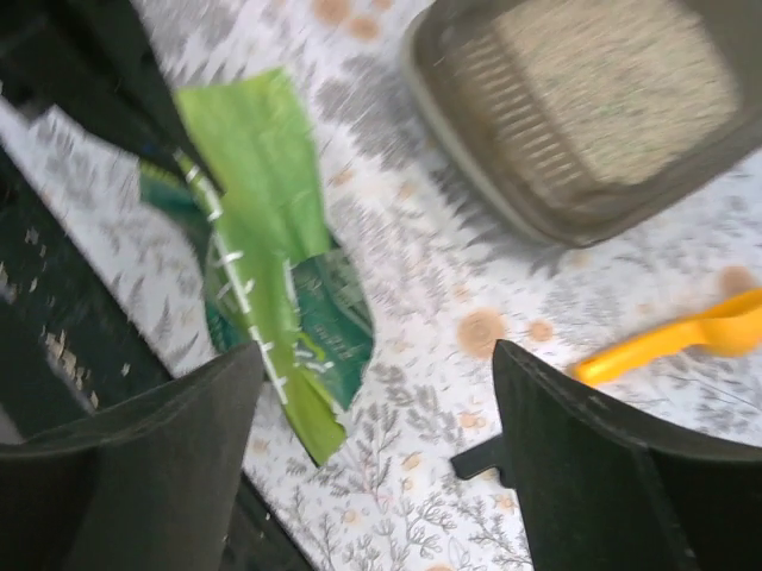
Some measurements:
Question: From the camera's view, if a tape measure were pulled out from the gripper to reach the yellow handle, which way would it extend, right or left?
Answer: Right.

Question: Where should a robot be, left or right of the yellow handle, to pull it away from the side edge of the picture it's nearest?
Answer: Left.

